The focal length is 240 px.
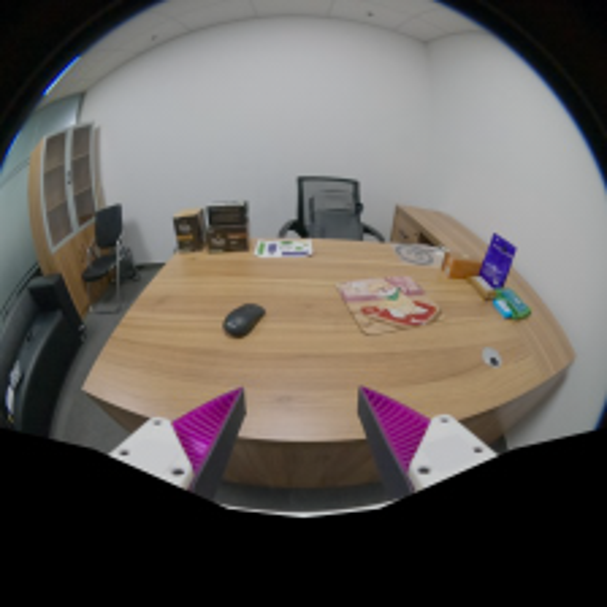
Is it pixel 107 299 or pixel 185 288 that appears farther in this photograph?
pixel 107 299

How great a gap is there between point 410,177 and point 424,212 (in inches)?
18.95

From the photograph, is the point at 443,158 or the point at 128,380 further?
the point at 443,158

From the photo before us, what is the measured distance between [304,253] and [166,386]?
0.591 m

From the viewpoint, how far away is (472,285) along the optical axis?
0.681 metres

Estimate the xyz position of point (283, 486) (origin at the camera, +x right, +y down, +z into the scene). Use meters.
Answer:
(-0.085, 0.750, 0.742)

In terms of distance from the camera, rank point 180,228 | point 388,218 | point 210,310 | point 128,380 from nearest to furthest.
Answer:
point 128,380 → point 210,310 → point 180,228 → point 388,218

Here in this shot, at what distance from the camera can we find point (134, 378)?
1.192 feet

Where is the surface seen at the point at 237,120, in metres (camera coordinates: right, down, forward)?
(-0.525, -1.427, 1.388)

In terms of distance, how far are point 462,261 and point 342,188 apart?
1.020m

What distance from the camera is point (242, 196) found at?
1.770 metres

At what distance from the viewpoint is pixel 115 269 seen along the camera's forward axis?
1.865m

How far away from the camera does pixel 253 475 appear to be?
58.0 cm

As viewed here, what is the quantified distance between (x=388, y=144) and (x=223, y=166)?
1347 millimetres

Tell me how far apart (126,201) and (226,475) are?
95.49 inches

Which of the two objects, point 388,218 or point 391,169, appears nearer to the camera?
point 391,169

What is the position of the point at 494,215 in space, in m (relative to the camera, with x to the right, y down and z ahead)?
(1.165, -0.531, 1.005)

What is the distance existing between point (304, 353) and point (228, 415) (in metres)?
0.345

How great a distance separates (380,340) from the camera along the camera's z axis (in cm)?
48.9

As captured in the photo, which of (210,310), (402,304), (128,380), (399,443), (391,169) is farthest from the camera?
(391,169)

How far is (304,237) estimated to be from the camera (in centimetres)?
155.3

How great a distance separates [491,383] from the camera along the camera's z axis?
1.235ft

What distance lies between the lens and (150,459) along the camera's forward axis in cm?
6.1
